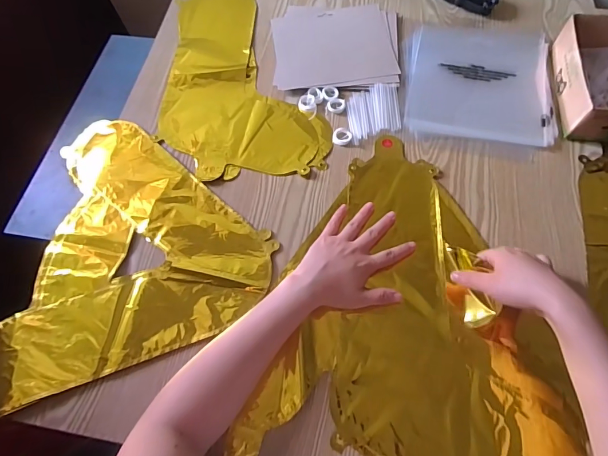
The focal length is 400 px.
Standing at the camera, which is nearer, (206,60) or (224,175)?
(224,175)

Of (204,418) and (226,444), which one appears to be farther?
(226,444)

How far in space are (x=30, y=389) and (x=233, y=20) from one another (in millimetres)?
623

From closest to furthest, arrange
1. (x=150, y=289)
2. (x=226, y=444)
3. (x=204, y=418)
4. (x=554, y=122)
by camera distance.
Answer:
1. (x=204, y=418)
2. (x=226, y=444)
3. (x=150, y=289)
4. (x=554, y=122)

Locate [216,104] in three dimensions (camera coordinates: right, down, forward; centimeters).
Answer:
(-14.0, -20.0, 62.0)

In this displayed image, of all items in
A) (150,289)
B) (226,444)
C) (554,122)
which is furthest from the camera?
(554,122)

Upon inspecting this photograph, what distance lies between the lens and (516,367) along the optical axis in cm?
46.7

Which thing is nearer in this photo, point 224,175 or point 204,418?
point 204,418

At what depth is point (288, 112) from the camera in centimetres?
60.9

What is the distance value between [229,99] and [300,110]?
0.117 m

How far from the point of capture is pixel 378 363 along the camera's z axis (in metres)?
0.470

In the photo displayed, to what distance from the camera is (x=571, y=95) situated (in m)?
0.541

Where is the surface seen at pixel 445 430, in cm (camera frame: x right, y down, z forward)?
(15.1, 21.3, 44.6)

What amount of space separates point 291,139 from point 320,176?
0.079m

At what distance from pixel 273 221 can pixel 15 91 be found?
2.584 ft

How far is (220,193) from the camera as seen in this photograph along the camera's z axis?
56.2 cm

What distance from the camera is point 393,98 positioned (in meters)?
0.602

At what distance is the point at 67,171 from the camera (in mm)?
613

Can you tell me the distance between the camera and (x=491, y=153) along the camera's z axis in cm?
56.4

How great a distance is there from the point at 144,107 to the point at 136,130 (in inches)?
1.83

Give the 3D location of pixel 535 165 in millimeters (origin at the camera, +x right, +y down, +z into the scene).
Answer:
(327, -92, 553)

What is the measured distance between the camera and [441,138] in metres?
0.578

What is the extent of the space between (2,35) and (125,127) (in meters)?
0.523
